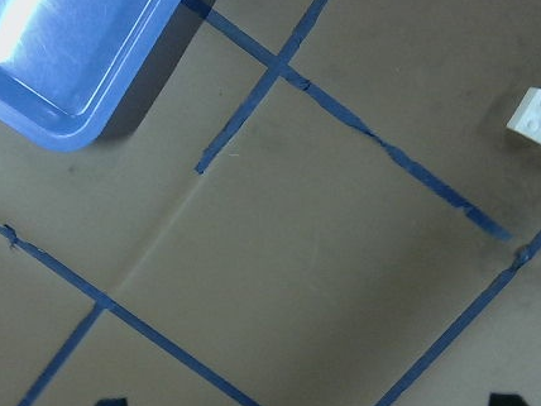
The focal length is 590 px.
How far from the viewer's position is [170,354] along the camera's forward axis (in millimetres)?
497

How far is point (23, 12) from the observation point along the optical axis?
434mm

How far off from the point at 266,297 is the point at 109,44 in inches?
9.09

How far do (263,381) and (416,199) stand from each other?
0.198m

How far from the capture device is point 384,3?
41.5cm

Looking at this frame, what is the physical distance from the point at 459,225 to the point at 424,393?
14.6 centimetres

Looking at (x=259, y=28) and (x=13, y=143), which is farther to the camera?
(x=13, y=143)

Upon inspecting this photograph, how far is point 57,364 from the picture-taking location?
508 millimetres

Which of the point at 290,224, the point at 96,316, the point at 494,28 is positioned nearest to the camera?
the point at 494,28

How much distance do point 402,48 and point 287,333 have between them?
0.788ft

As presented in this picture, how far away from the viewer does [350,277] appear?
46.8cm

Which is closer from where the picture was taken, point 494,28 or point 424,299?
point 494,28

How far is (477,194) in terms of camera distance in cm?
44.4

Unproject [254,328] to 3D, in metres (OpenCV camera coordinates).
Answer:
(-0.013, 0.103, 0.485)

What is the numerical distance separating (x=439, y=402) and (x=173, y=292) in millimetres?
237

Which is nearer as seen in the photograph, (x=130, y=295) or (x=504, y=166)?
(x=504, y=166)

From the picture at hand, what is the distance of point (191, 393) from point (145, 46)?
29.1 cm

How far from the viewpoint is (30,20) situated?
1.429ft

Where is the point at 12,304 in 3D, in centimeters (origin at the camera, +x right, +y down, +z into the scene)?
(-22.0, 8.6, 49.7)

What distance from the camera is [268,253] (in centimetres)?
46.8

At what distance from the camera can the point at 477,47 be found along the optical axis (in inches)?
16.47

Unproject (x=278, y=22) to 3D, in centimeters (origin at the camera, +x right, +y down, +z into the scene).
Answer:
(0.6, -13.1, 42.4)

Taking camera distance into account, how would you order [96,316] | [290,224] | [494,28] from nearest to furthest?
[494,28] → [290,224] → [96,316]
